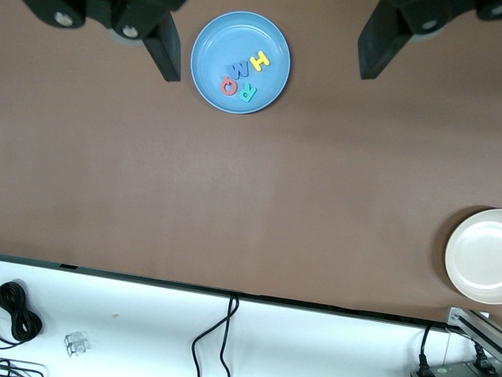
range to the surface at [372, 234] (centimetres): 64.3
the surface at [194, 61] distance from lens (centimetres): 60.5
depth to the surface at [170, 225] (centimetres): 66.1
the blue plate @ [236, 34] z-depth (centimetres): 60.9
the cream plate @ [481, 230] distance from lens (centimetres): 62.8
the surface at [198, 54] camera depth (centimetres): 60.7
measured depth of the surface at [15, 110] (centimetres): 64.9
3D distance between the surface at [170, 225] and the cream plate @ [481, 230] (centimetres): 66.1
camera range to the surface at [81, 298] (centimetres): 69.2
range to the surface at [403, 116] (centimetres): 61.8
